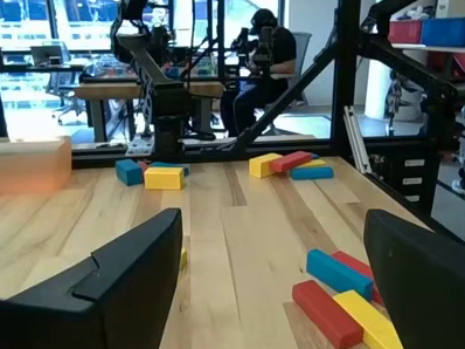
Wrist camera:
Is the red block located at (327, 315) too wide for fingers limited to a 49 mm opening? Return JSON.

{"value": false}

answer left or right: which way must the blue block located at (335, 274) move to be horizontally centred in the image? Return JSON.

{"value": "left"}

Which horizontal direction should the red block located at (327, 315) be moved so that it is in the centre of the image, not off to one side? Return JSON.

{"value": "left"}

